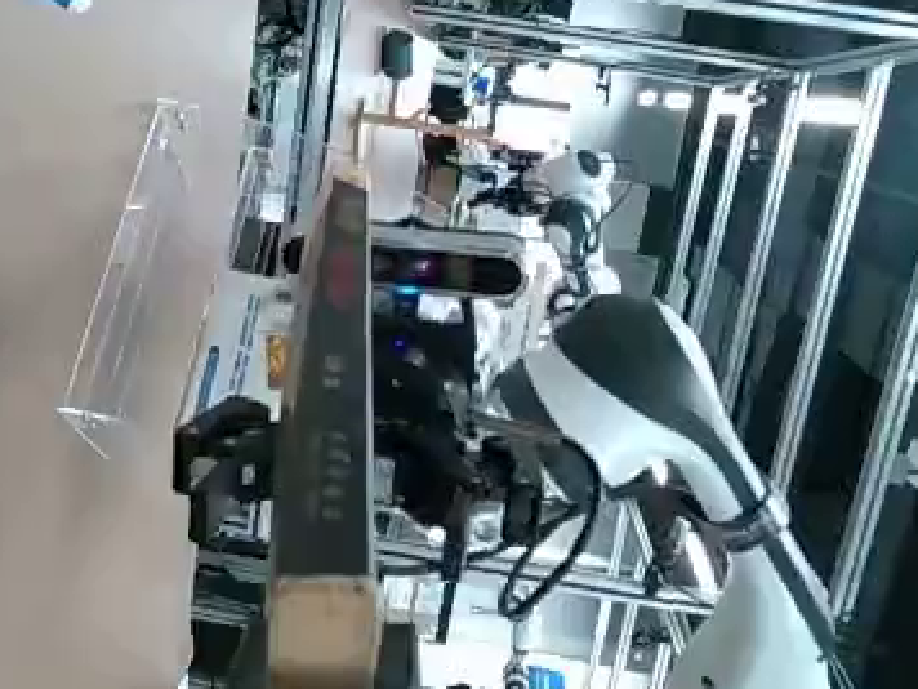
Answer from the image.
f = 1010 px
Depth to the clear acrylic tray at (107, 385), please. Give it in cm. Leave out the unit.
93.2
